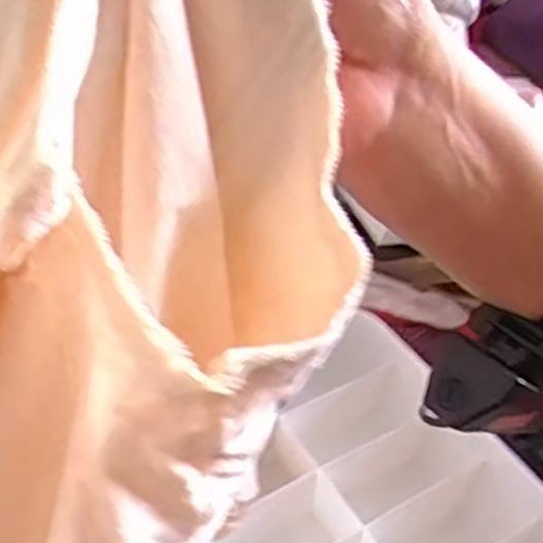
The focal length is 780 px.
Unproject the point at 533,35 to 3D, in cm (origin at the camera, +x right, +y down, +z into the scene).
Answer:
(28.5, -25.7, 89.3)

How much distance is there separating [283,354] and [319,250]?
4.5 cm

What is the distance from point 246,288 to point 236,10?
0.077 meters

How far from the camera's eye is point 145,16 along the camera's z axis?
184 mm

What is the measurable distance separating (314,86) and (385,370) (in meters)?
0.432

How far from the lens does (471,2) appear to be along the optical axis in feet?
2.674

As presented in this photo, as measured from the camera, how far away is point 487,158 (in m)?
0.249

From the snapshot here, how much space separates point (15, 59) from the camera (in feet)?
0.540

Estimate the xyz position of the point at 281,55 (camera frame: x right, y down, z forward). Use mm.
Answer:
(2, -55, 204)

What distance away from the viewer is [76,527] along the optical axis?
0.609 feet

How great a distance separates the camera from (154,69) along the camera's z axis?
187 millimetres

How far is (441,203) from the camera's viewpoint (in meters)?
0.248

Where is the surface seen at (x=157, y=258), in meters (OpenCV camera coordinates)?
(-0.029, -0.003, 0.195)

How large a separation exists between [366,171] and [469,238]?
0.163ft

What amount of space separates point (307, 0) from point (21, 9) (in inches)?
2.83

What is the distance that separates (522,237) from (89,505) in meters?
0.167

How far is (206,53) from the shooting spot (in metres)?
0.207

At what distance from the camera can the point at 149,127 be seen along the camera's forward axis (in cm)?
18.9
